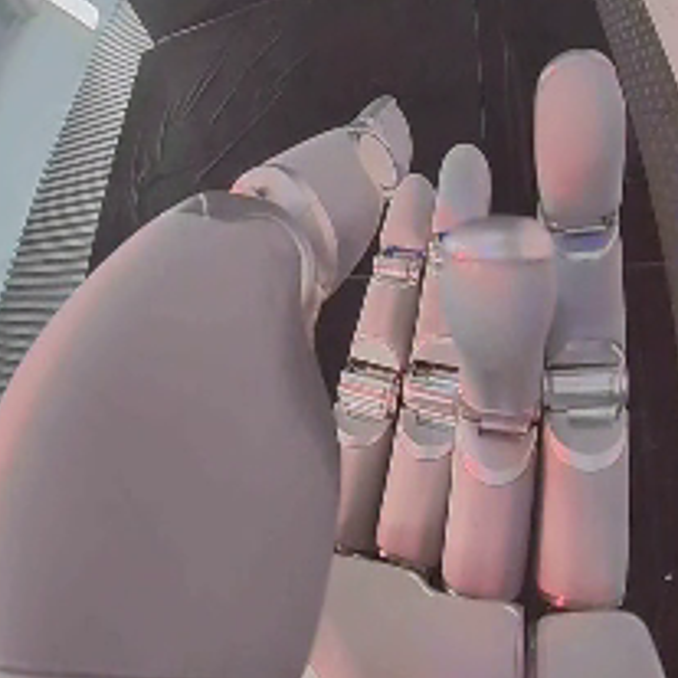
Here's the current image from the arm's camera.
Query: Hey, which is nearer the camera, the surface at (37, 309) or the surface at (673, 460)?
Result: surface at (673, 460)
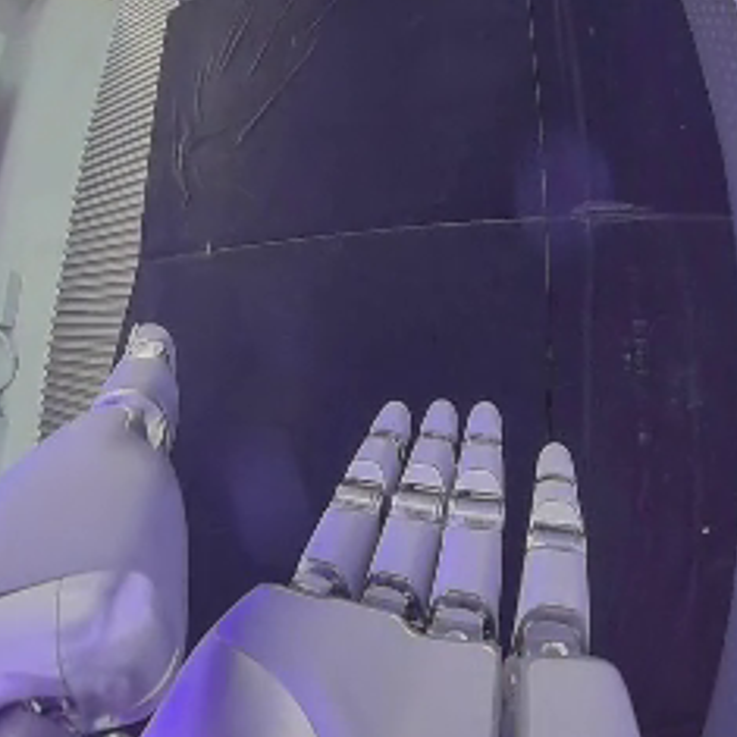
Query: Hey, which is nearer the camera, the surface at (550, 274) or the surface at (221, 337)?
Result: surface at (550, 274)
